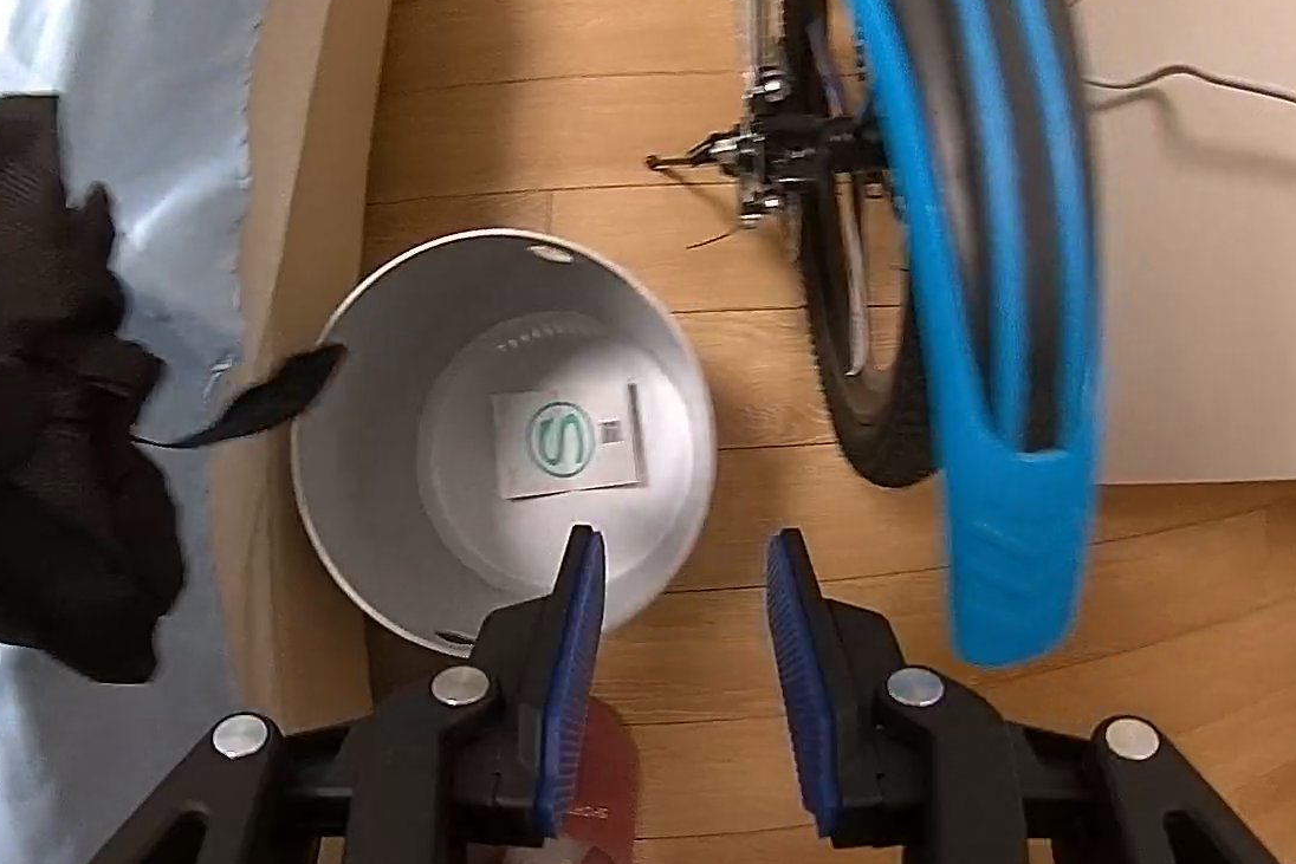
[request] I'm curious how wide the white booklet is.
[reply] 116 mm
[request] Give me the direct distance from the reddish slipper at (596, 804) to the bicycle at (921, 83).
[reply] 601 mm
